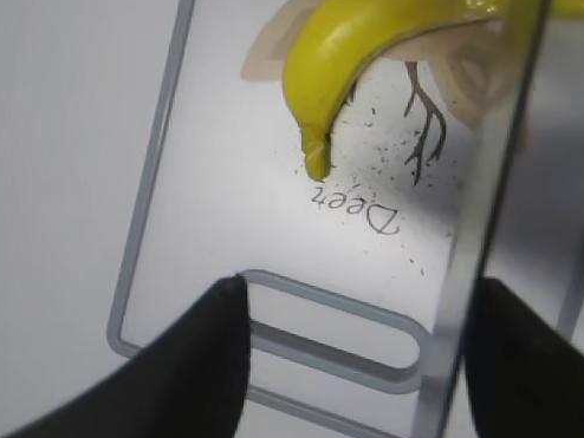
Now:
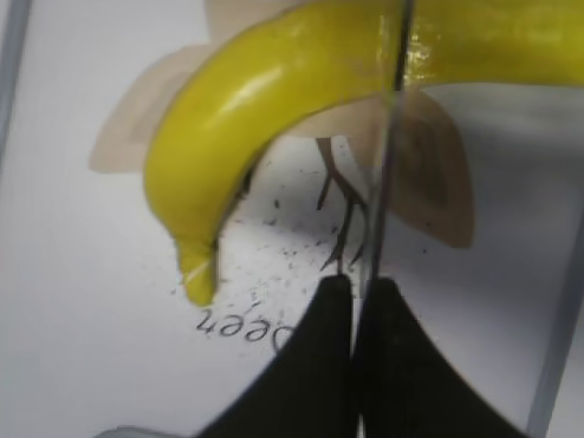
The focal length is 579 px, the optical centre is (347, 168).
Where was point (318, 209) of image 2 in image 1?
[405, 116]
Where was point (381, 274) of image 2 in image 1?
[452, 171]
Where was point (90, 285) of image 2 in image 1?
[236, 165]
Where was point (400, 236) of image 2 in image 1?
[466, 139]
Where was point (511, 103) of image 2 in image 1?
[560, 36]
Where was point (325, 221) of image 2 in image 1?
[410, 126]
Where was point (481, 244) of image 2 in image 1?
[531, 148]
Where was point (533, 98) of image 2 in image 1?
[579, 32]
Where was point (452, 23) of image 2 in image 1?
out of view
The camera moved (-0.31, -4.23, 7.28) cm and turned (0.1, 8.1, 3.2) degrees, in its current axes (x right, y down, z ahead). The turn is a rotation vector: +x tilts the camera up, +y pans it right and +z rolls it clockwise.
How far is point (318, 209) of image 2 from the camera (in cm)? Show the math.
In image 1: (405, 116)
Lens distortion: small
Corrected for the turn = (405, 116) rotated by (-0.1, -8.1, -3.2) degrees = (320, 116)
Parallax in y = 116 - 209 = -93 px
Pixels from centre = 116 - 168 = -52 px
Depth = (focal length * move down - pixels from centre * move ahead) / parallax = (579 * (-4.23) - (-52) * 7.28) / (-93) = (-2449.17 - (-378.56)) / (-93) = -2070.61 / (-93) = 22.3 cm
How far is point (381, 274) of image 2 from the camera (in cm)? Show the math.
In image 1: (452, 171)
Lens distortion: small
Corrected for the turn = (452, 171) rotated by (-0.1, -8.1, -3.2) degrees = (369, 168)
Parallax in y = 168 - 274 = -106 px
Pixels from centre = 168 - 168 = 0 px
Depth = (focal length * move down - pixels from centre * move ahead) / parallax = (579 * (-4.23) - 0 * 7.28) / (-106) = (-2449.17 - 0) / (-106) = -2449.17 / (-106) = 23.1 cm
